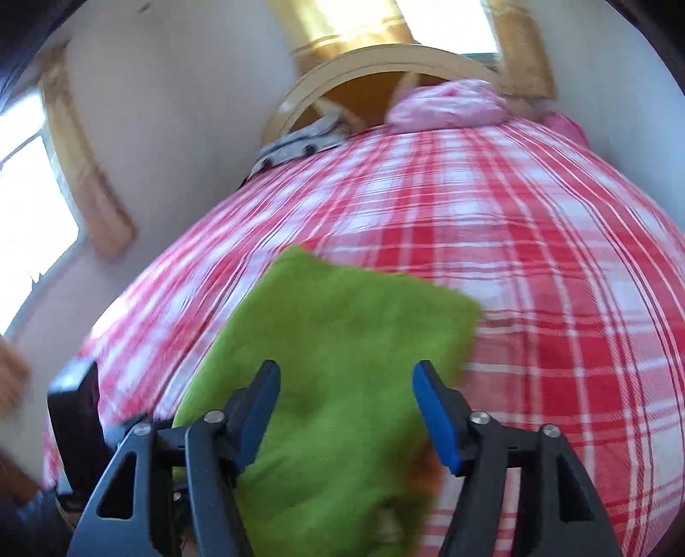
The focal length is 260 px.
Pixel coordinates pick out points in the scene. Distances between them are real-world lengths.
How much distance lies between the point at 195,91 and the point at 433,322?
95.40 inches

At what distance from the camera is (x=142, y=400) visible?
26.3 centimetres

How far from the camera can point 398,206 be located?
1.329 feet

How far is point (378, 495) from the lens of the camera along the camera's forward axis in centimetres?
11.4

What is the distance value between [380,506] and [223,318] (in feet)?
0.994

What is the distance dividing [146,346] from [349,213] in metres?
0.437

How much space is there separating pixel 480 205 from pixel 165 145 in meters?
2.110

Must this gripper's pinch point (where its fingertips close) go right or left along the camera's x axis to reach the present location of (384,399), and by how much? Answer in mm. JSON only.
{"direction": "right", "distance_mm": 23}

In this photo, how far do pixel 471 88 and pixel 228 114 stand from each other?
1.670 meters

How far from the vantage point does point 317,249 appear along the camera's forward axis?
0.376 metres

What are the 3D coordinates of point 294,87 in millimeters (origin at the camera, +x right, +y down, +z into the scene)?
(-312, -1304, 1250)

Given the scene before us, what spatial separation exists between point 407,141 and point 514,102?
85.3 cm

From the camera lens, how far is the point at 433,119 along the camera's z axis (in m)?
0.864

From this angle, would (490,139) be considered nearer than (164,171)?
Yes

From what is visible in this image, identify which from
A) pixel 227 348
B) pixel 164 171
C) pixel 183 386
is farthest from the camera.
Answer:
pixel 164 171

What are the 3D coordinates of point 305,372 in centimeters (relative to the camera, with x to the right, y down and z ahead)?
(-2.8, 5.4, 18.2)

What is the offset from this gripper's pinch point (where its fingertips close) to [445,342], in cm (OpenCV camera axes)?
(7.0, -0.3, 4.6)

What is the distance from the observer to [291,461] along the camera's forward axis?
0.454 ft

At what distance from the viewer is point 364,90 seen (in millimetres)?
1172

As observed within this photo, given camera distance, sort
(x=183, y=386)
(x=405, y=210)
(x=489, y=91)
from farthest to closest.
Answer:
(x=489, y=91), (x=405, y=210), (x=183, y=386)

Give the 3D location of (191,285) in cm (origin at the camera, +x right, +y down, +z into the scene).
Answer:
(-30.4, -2.0, 46.3)

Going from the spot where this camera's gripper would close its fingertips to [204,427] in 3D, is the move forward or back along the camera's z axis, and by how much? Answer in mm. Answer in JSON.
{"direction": "back", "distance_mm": 63}

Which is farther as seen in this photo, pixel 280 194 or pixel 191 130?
pixel 191 130

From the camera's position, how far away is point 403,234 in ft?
1.099

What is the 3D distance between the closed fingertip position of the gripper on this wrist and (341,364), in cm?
5.3

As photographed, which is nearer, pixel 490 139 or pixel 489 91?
pixel 490 139

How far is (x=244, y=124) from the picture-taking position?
1.542 metres
